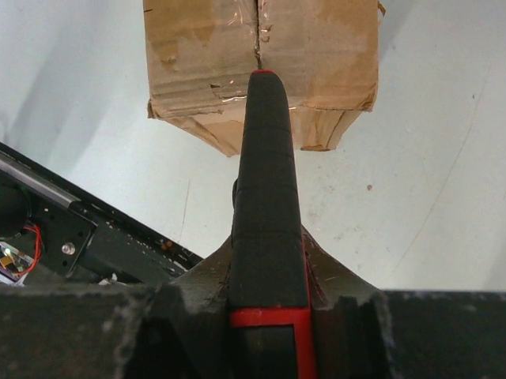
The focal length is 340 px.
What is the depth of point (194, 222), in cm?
40.1
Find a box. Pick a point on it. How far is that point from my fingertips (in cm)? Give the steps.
Where the fingertips would meet: pixel (270, 231), depth ≈ 14.9 cm
Box: pixel (214, 39), depth ≈ 18.3 cm
Forward = object depth − fingertip depth = 18.3 − 14.9 = 3.4 cm
Right of the fingertips ≈ -3.0 cm
Down from the fingertips ≈ -9.9 cm
Total distance = √(forward² + right² + down²) = √(3.4² + (-3.0)² + (-9.9)²) = 10.9 cm
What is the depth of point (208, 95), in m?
0.18
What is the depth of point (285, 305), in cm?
7.4
